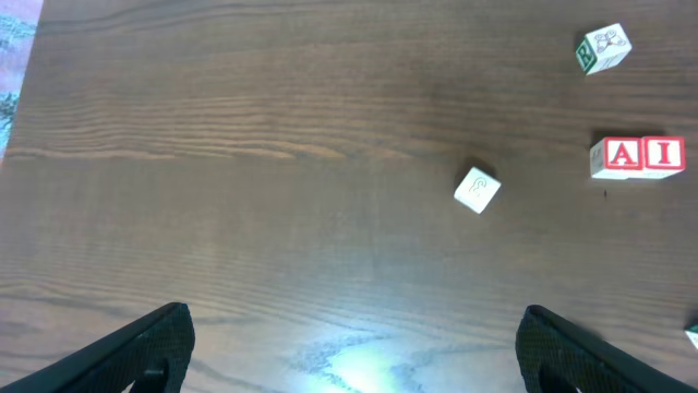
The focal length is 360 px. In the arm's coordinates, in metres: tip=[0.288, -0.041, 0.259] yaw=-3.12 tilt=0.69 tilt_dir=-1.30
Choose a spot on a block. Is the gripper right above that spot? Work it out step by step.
Block: at (604, 48)
Going straight down, the gripper lands at: (402, 287)
Offset right in the image: about 0.192 m
Offset up in the image: about 0.220 m
Image right, in the arm's axes = (cos(yaw), sin(yaw)) = (cos(-3.12), sin(-3.12)) = (-1.000, -0.022)
Image up, in the arm's axes = (-sin(yaw), cos(yaw)) = (0.022, -1.000)
Move = offset right * image right + offset up * image up = 0.192 * (-1.000, -0.022) + 0.220 * (0.022, -1.000) = (-0.187, -0.224) m
Goal = tip + move = (0.288, -0.041) + (-0.187, -0.224) = (0.101, -0.265) m
Length of the move = sqrt((-0.187)^2 + (-0.224)^2) = 0.292 m
Lined up (within 0.02 m)? 0.292 >= 0.02, so no
